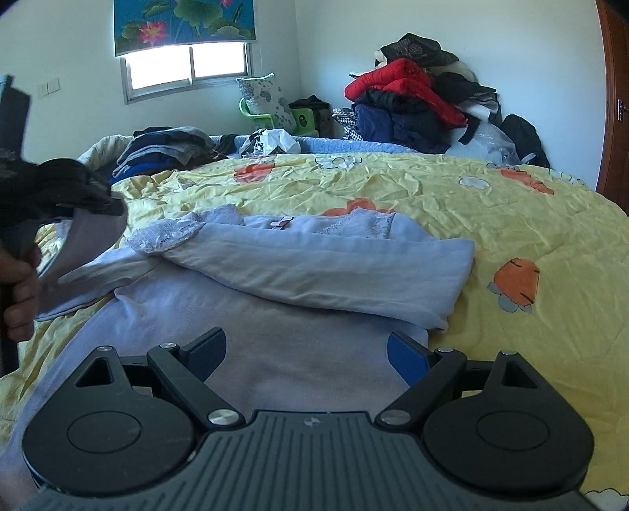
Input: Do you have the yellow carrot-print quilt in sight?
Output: yes
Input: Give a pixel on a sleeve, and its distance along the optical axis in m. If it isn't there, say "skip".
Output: (94, 239), 0.221m
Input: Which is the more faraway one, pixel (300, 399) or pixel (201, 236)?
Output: pixel (201, 236)
